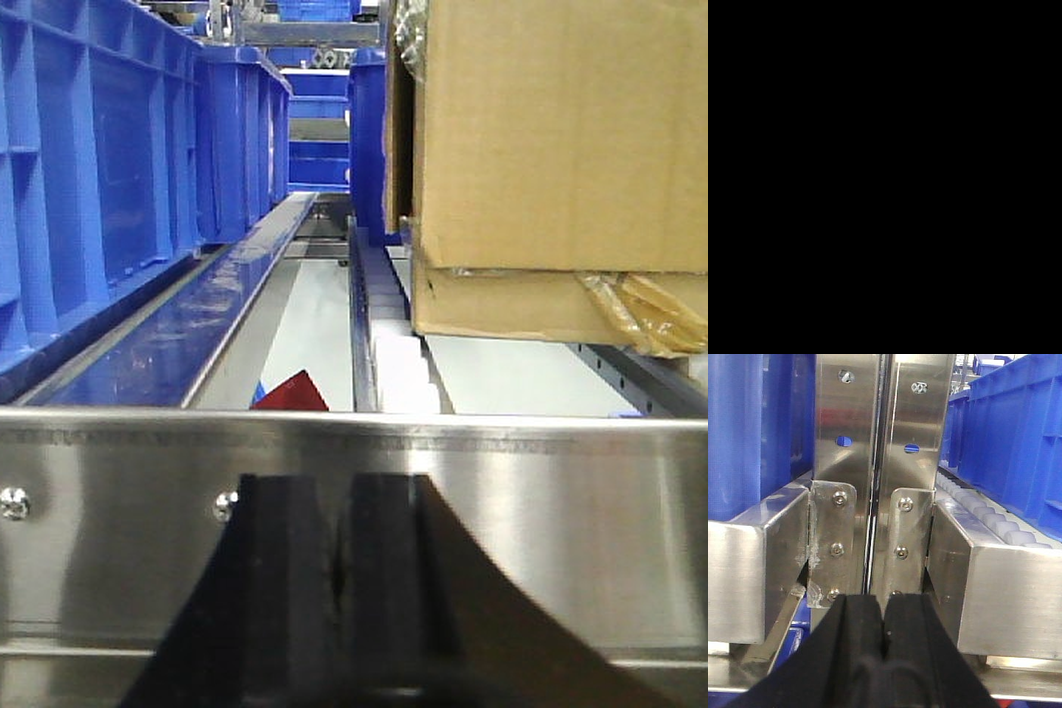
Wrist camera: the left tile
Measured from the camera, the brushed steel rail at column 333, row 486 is 0.205m away.
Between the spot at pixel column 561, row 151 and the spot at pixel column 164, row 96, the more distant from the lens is the spot at pixel column 164, row 96.
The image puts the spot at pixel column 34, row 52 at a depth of 0.291m.
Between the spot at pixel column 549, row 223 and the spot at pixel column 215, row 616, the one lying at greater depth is the spot at pixel column 549, row 223.
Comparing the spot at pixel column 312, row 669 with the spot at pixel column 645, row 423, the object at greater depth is the spot at pixel column 645, row 423.
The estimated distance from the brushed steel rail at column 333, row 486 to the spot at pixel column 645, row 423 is 0.085m.
